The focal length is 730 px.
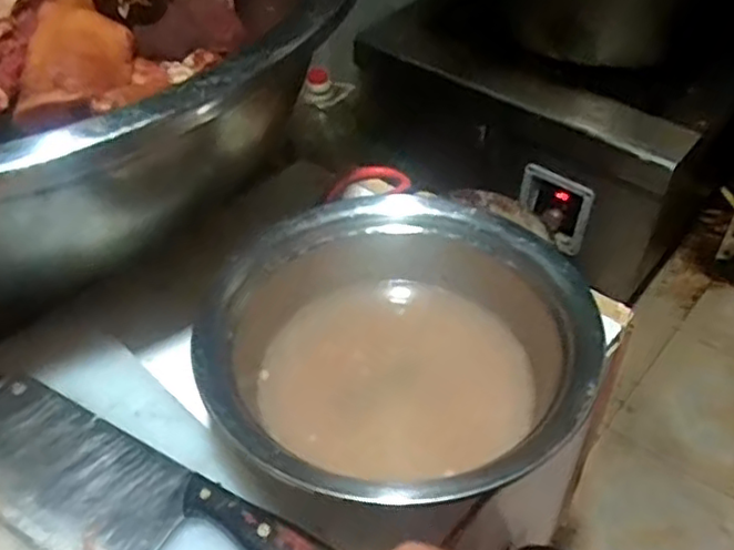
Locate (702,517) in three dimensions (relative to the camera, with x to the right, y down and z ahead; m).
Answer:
(0.558, 0.403, 1.207)

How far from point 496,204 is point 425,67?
0.287 meters

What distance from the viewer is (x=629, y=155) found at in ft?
3.888

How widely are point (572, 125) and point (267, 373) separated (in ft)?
2.998

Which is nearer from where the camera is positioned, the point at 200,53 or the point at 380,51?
the point at 200,53

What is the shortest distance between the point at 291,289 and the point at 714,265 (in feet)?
4.724

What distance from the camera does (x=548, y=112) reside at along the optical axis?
128.0cm

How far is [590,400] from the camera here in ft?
1.389

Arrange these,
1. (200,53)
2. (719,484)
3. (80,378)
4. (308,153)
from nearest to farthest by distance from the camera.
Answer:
(80,378) < (200,53) < (719,484) < (308,153)

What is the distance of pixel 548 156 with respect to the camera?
127.9cm

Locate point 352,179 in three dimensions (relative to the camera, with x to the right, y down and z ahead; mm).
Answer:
(-15, -97, 735)

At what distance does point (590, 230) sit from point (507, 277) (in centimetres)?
91.2

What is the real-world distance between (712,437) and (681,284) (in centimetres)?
41.3

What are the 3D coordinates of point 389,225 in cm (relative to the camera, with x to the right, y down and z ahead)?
(1.7, -3.8, 55.4)

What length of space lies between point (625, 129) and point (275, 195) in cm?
78.3

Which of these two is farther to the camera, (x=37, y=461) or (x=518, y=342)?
(x=518, y=342)

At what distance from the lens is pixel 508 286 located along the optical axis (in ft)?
1.732

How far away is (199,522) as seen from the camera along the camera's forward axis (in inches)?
17.09

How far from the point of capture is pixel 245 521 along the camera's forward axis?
0.423 metres

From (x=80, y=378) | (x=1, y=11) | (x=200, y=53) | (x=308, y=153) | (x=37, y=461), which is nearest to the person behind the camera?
(x=37, y=461)

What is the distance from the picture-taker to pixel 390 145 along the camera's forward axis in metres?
1.579

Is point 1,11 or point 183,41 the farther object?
point 183,41

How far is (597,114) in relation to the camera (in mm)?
1226
